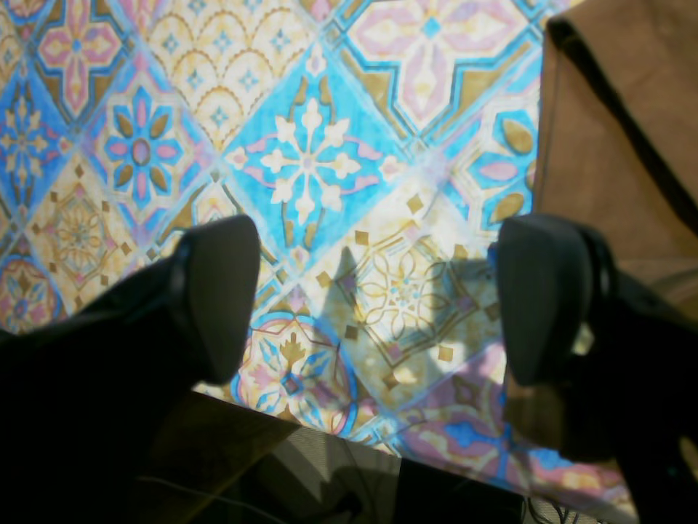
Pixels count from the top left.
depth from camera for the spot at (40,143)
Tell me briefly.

Maybe 32.3 cm.

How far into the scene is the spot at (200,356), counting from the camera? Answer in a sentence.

The camera is 8.3 cm from the spot at (200,356).

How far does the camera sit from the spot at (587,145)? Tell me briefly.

About 16.1 cm from the camera.

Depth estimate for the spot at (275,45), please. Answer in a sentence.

It's roughly 22.7 cm from the lens.

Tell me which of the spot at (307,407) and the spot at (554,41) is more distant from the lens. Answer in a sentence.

The farther one is the spot at (307,407).

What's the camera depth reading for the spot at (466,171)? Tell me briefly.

Around 18.5 cm.

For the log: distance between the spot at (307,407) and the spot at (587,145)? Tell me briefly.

Around 20.2 cm, point to point.

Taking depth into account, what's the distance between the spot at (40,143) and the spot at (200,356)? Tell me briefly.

Somewhere around 33.2 cm.

